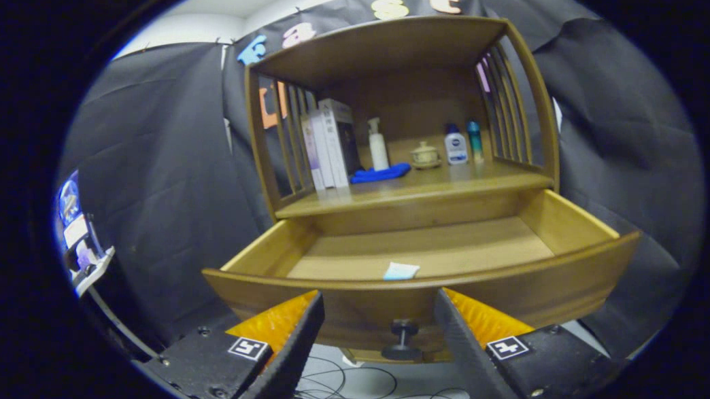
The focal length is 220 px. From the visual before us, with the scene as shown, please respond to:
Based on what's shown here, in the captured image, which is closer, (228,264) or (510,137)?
(228,264)

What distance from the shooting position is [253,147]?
0.396 meters

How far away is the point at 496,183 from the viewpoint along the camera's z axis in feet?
1.023

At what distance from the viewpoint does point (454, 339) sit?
0.084 meters

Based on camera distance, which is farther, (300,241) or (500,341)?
(300,241)

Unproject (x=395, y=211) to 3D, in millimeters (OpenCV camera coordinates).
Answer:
(86, 28, 464)

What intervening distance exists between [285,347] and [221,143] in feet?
4.259

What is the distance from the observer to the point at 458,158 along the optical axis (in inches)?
22.69

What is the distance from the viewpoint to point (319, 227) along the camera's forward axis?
52.7 cm

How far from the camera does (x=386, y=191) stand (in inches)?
16.19

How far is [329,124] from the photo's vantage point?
1.726 feet

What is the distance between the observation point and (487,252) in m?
0.306

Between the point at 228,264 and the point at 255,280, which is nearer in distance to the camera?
the point at 255,280

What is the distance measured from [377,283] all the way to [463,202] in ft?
1.121

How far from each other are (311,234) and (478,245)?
1.181 feet

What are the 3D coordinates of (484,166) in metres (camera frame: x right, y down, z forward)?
(0.332, -0.104, 0.491)

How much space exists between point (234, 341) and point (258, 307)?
0.568ft
